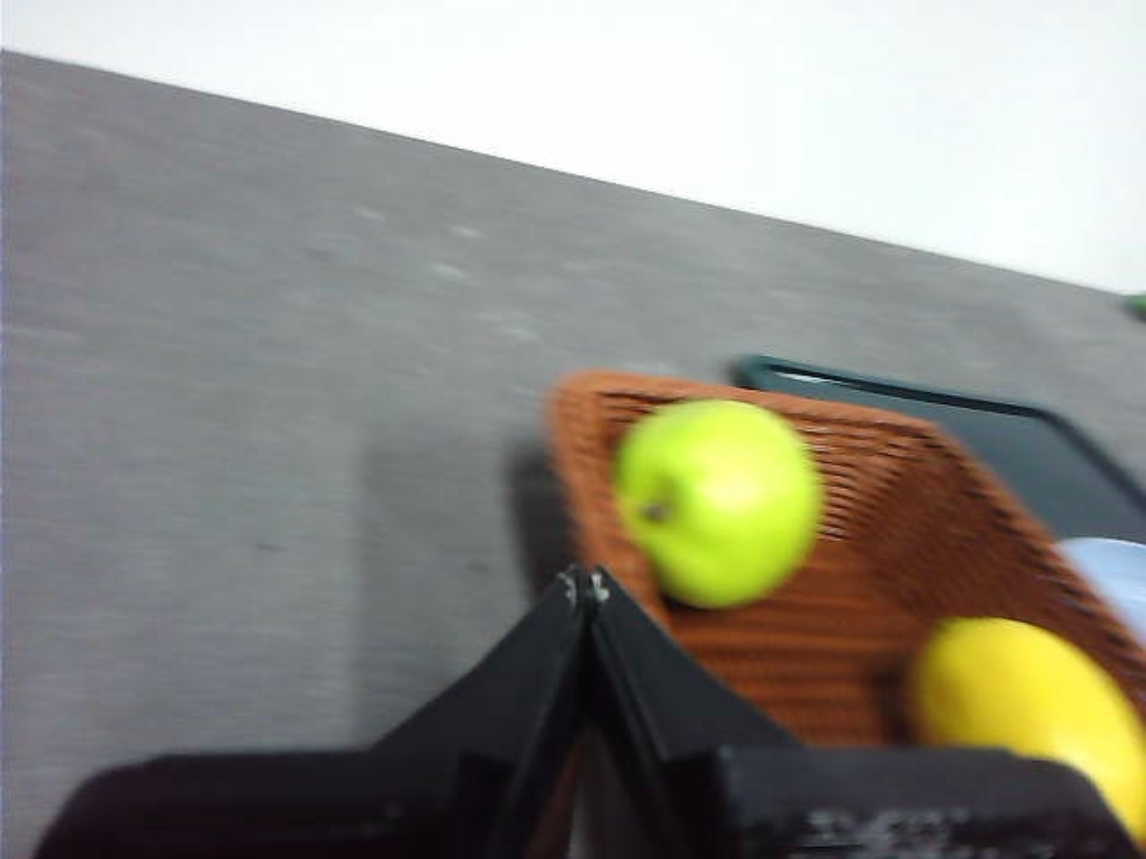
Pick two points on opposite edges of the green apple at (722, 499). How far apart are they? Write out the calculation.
True size: about 7.2 cm
Endpoints: (667, 407), (775, 586)
Size in the image = sqrt((775 - 667)^2 + (586 - 407)^2) = 209 px
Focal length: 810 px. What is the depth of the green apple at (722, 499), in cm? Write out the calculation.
Depth = focal length * true size / size in the image = 810 * 7.2 / 209 = 27.9 cm
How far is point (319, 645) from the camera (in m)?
0.257
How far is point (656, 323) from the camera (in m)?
0.539
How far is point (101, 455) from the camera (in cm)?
29.6
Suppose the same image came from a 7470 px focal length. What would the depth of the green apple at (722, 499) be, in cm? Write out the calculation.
Depth = focal length * true size / size in the image = 7470 * 7.2 / 209 = 257.3 cm
